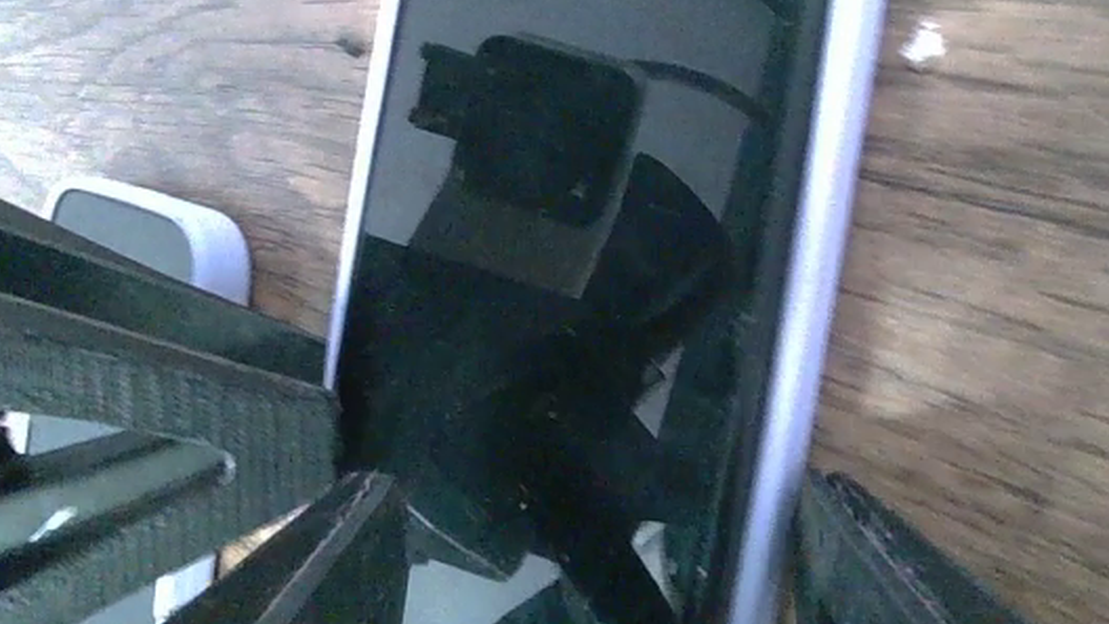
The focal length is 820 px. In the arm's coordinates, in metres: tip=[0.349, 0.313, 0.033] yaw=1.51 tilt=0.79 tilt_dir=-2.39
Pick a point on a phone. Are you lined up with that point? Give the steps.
Phone: at (622, 64)
Spot straight below the gripper: (623, 514)
Offset right in the picture: about 0.001 m
Offset up in the picture: about 0.055 m
Picture right, in the arm's axes = (cos(yaw), sin(yaw)) = (cos(1.51), sin(1.51)) = (0.061, 0.998)
Picture up, in the arm's axes = (-sin(yaw), cos(yaw)) = (-0.998, 0.061)
Move = offset right * picture right + offset up * picture up = 0.001 * (0.061, 0.998) + 0.055 * (-0.998, 0.061) = (-0.055, 0.004) m
New position = tip + move = (0.349, 0.313) + (-0.055, 0.004) = (0.294, 0.317) m
Length of the move = sqrt((-0.055)^2 + 0.004^2) = 0.055 m
Lined up (within 0.02 m)? 0.055 >= 0.02, so no
